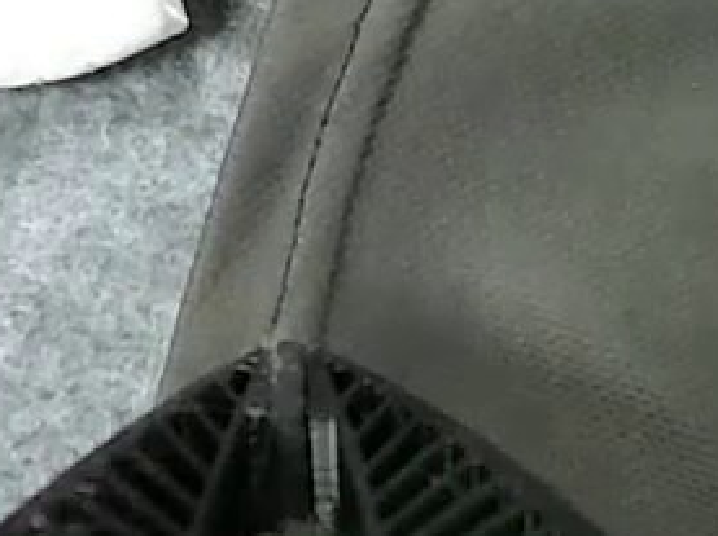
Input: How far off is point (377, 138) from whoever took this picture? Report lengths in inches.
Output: 6.0 inches
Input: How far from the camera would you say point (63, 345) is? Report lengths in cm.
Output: 15.4 centimetres
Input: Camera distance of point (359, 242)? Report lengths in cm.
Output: 15.2 centimetres
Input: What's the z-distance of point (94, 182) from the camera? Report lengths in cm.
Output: 15.7 centimetres
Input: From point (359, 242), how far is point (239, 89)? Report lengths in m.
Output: 0.028 metres
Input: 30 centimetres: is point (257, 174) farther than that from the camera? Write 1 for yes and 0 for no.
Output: 0
